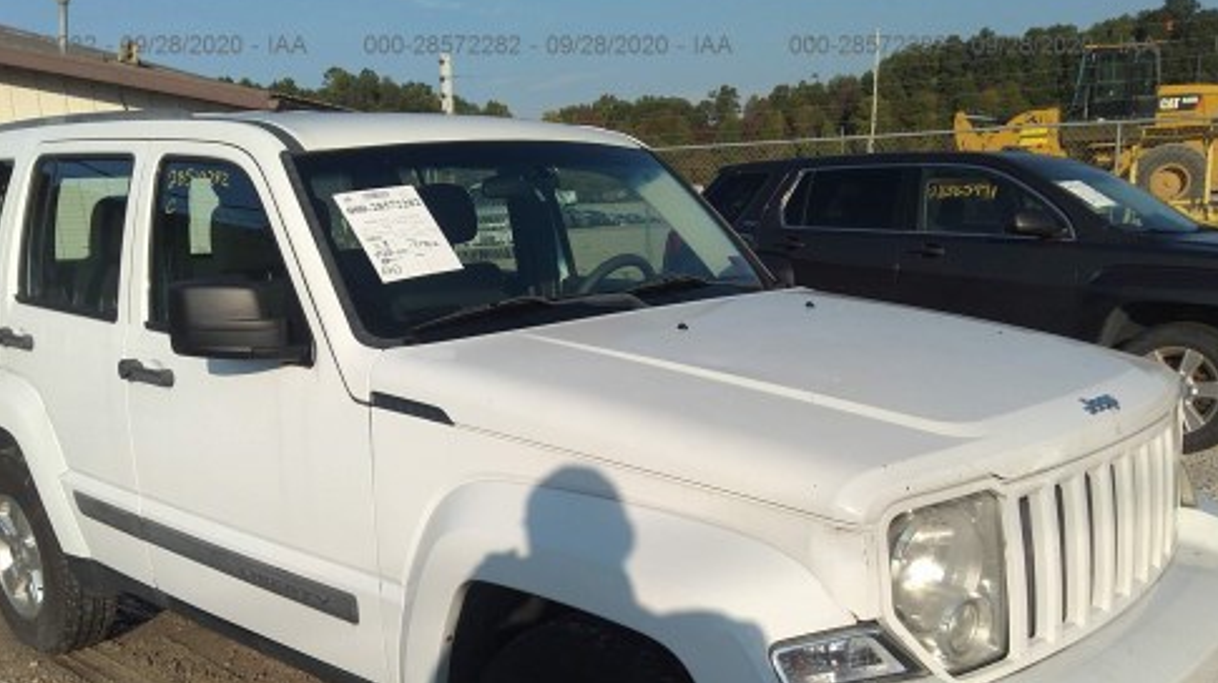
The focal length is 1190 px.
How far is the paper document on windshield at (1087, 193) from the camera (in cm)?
770.1
